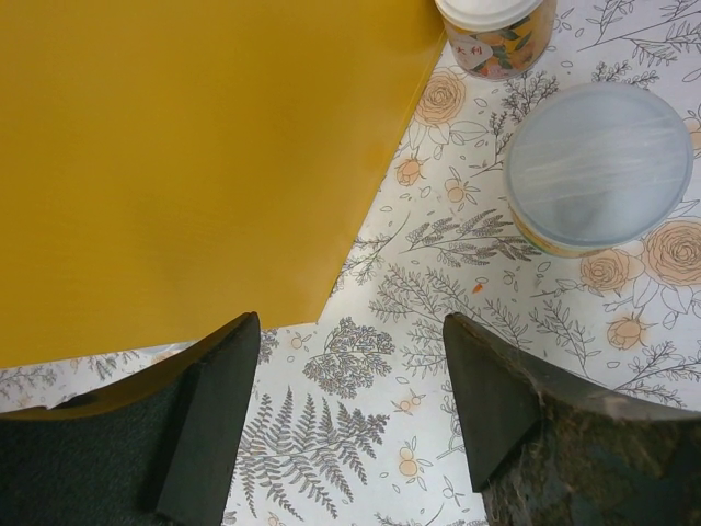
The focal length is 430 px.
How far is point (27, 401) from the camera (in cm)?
45.2
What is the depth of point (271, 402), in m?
0.342
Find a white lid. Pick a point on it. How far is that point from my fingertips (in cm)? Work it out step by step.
Where the fingertips would meet: at (352, 321), depth ≈ 14.9 cm
White lid: at (599, 161), depth ≈ 18.8 cm
Forward = object depth - fingertip depth = 18.8 - 14.9 = 3.9 cm
Right of the fingertips ≈ 10.9 cm
Down from the fingertips ≈ -6.6 cm
Distance = √(forward² + right² + down²) = √(3.9² + 10.9² + (-6.6)²) = 13.3 cm
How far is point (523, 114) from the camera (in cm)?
28.3
